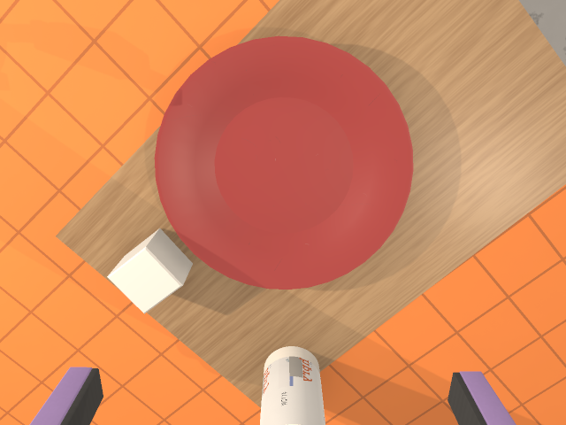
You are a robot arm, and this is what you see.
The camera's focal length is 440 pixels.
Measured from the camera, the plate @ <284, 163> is 34.7 centimetres away.
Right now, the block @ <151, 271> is 23.4 centimetres from the gripper tips.
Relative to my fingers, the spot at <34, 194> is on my left.
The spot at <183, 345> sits 30.7 centimetres from the gripper's fingertips.
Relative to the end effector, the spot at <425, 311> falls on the right.
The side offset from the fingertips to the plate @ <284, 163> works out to 0.4 centimetres to the right.
